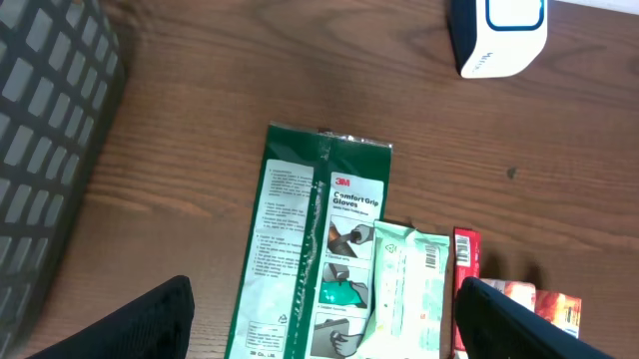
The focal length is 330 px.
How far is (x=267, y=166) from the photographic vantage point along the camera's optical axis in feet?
1.130

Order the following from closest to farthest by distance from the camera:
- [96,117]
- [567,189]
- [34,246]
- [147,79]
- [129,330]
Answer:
1. [129,330]
2. [34,246]
3. [96,117]
4. [147,79]
5. [567,189]

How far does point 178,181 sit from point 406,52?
0.312 metres

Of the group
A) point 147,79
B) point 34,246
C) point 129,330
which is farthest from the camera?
point 147,79

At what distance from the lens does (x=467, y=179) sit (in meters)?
0.377

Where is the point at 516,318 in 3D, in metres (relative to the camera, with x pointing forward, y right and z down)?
(0.067, 0.040, 0.029)

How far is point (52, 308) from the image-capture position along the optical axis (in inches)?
11.58

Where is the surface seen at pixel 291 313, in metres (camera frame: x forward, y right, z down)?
(0.303, -0.029, 0.125)

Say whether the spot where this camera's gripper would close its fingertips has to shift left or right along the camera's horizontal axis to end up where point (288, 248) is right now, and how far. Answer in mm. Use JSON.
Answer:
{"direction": "left", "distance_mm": 32}

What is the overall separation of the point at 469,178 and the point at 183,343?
1.180 ft

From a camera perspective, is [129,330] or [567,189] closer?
[129,330]

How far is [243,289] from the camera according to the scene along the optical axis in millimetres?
308

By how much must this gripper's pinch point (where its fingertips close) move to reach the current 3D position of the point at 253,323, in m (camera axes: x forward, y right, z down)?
(0.203, -0.063, 0.099)

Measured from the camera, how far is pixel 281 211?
0.329m

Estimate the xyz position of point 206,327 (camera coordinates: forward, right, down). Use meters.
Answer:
(0.307, -0.110, 0.141)

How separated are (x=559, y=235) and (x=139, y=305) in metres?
0.441

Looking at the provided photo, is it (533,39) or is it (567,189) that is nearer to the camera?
(533,39)

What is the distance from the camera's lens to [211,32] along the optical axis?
0.380 m

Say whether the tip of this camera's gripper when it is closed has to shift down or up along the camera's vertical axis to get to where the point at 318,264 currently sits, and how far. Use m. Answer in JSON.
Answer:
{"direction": "down", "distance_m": 0.049}

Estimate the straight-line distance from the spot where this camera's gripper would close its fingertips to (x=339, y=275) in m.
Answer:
0.233

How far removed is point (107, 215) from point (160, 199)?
0.169ft

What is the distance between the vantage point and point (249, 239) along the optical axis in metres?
0.323

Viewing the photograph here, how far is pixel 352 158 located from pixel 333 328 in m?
0.175

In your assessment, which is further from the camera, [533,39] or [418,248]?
[533,39]

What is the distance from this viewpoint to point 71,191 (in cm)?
28.5

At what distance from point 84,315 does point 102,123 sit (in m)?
0.182

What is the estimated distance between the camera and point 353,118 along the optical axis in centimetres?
37.7
